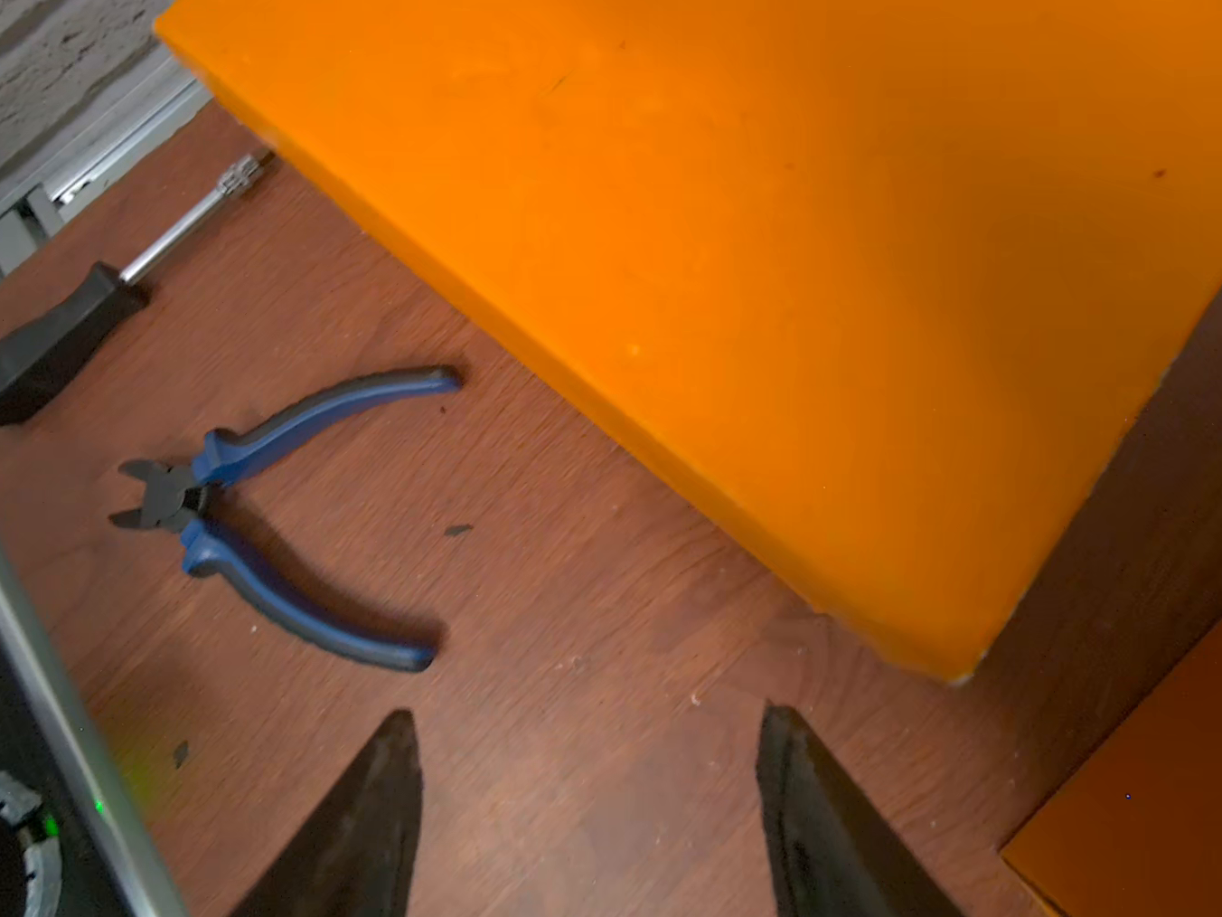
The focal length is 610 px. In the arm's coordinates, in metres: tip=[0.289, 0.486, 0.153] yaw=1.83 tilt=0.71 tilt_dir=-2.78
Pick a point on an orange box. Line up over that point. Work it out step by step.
Orange box: pixel (838, 154)
Where the gripper would land: (638, 642)
Offset right in the picture ≈ 0.050 m
Offset up in the picture ≈ 0.110 m
Picture right, in the arm's axes = (cos(yaw), sin(yaw)) = (cos(1.83), sin(1.83)) = (-0.256, 0.967)
Picture up, in the arm's axes = (-sin(yaw), cos(yaw)) = (-0.967, -0.256)
Move = offset right × picture right + offset up × picture up = 0.050 × (-0.256, 0.967) + 0.110 × (-0.967, -0.256) = (-0.119, 0.020) m
Goal = tip + move = (0.289, 0.486) + (-0.119, 0.020) = (0.170, 0.506) m
Length of the move = √((-0.119)² + 0.020²) = 0.121 m
Lined up already (within 0.02 m)? 0.121 ≥ 0.02, so no
